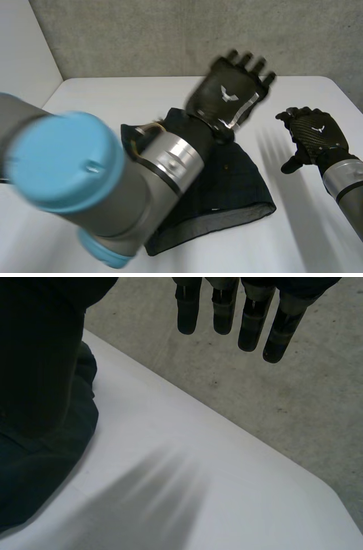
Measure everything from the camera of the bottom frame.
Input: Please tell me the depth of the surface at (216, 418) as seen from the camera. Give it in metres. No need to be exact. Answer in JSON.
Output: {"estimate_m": 0.64}
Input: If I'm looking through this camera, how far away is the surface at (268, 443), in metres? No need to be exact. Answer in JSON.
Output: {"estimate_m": 0.67}
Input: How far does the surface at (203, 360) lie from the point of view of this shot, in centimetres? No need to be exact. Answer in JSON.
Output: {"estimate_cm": 69}
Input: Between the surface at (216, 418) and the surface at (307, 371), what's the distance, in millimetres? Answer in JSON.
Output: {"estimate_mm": 276}
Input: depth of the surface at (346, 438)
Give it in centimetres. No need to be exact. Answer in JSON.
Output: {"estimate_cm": 60}
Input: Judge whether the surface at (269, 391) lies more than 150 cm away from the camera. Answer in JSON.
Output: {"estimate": false}
